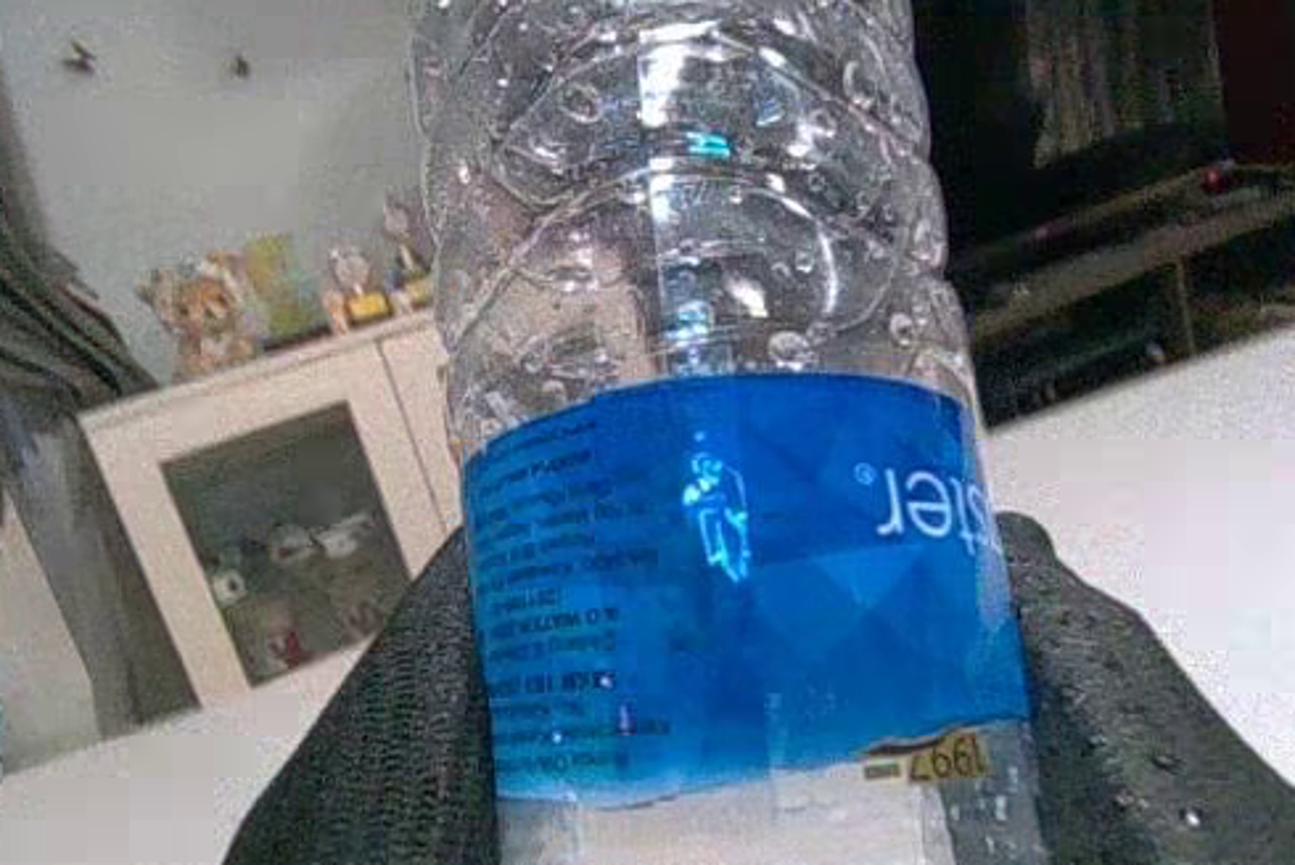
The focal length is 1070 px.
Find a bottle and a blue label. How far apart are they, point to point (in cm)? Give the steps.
Bottle: at (738, 11), depth ≈ 8.6 cm
Blue label: at (738, 575), depth ≈ 6.8 cm
Gap across the image ≈ 4.4 cm
Depth gap = 8.6 - 6.8 = 1.8 cm
Distance = √(gap across the image² + depth gap²) = √(4.4² + 1.8²) = 4.8 cm
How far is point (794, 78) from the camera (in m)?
0.086
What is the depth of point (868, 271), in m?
0.082
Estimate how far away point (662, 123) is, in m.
0.082
